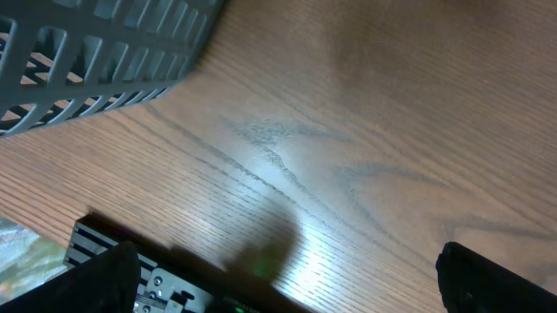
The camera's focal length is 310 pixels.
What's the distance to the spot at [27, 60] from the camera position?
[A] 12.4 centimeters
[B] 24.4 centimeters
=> [A]
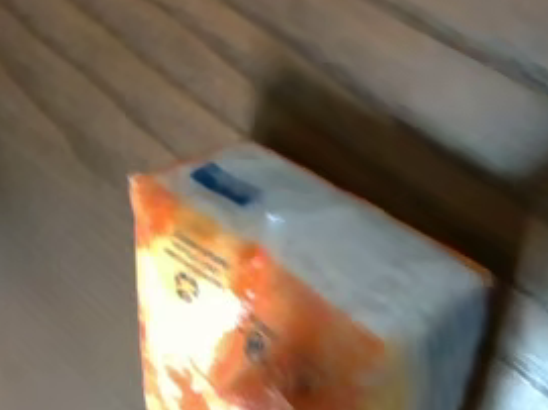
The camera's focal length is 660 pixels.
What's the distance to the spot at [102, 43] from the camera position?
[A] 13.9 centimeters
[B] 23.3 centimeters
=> [A]
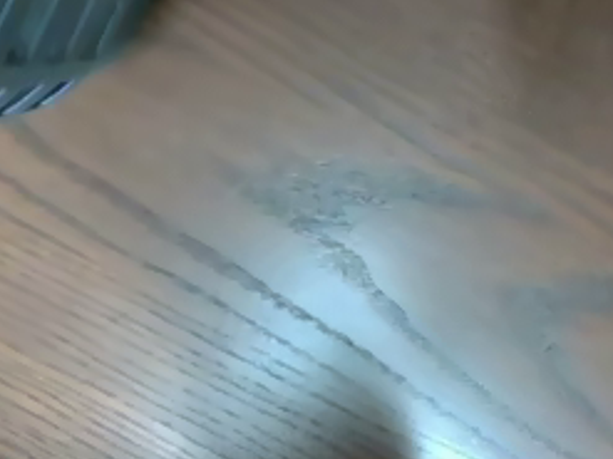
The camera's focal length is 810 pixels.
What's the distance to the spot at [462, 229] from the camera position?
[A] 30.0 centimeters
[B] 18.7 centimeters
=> [A]
